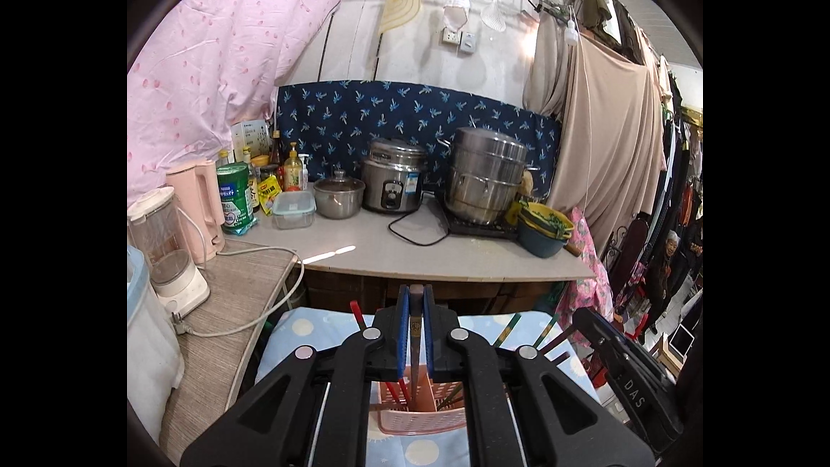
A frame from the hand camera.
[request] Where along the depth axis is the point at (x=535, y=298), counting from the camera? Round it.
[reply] 85 cm
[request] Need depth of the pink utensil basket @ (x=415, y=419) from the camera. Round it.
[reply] 19 cm
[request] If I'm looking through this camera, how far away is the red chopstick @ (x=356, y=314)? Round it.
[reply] 20 cm
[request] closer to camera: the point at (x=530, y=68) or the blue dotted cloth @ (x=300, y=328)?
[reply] the blue dotted cloth @ (x=300, y=328)
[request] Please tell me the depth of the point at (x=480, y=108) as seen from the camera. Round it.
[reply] 89 cm
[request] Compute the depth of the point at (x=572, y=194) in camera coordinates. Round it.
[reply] 96 cm
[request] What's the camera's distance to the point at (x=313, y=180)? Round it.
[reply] 102 cm
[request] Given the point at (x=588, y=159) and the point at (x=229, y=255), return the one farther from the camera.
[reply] the point at (x=588, y=159)
